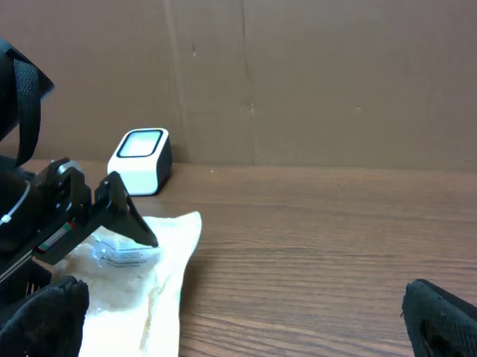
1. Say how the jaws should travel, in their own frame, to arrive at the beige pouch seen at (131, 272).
You'd move 0.119m left, 0.147m down and 0.176m forward.
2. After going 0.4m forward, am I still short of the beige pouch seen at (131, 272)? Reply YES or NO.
NO
